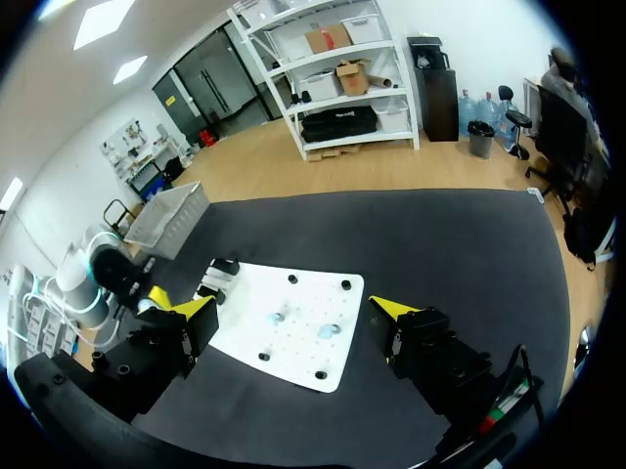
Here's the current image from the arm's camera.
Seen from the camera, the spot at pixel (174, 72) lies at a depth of 290 cm.
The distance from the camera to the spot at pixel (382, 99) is 147 cm.
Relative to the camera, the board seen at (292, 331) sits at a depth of 25 cm.
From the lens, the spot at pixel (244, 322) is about 28 cm away.
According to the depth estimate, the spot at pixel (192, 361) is 7 cm from the camera.
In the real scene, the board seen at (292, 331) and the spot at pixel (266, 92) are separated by 389 cm, point to point.
